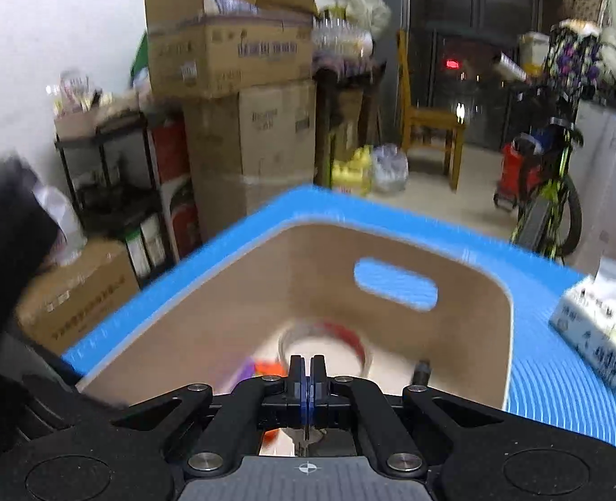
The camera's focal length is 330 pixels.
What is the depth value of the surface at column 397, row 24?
The depth is 67.6 inches.
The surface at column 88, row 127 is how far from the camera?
Its depth is about 29.9 inches.
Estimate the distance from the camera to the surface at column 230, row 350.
10.6 inches from the camera.
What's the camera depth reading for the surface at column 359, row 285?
Looks like 12.4 inches.
